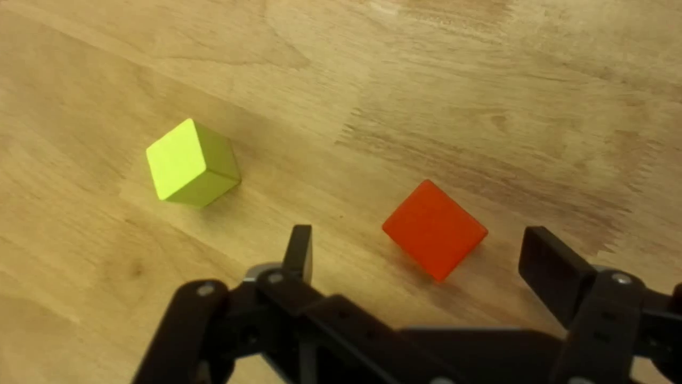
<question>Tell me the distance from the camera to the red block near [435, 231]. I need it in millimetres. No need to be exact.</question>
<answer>156</answer>
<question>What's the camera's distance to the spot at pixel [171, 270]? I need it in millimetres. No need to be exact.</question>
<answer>217</answer>
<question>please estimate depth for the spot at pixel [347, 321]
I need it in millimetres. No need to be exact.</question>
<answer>88</answer>
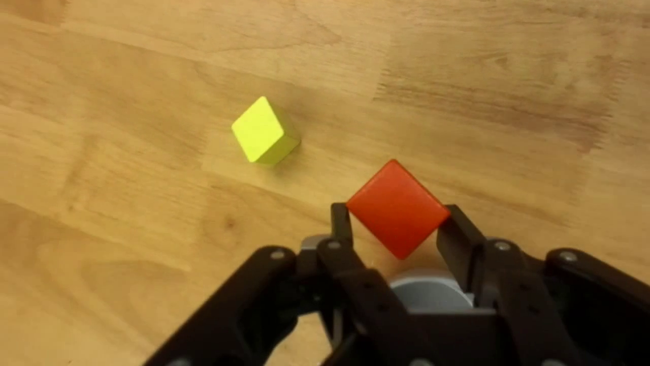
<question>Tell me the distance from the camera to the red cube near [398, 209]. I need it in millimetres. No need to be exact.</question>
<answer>154</answer>
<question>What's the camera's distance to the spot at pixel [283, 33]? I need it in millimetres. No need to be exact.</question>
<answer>262</answer>
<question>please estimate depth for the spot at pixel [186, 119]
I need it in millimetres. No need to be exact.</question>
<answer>279</answer>
